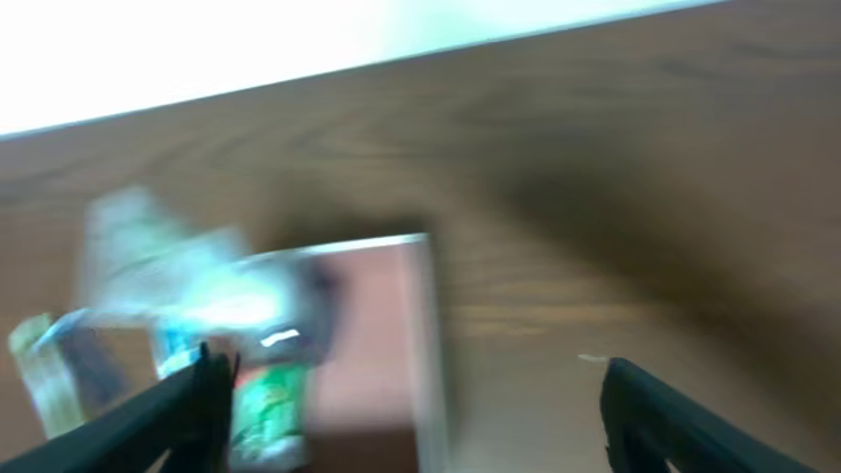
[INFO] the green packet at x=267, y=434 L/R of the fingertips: Left
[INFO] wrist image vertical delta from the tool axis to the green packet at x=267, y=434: 0.237 metres down
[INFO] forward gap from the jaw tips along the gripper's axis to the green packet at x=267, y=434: 0.188 metres
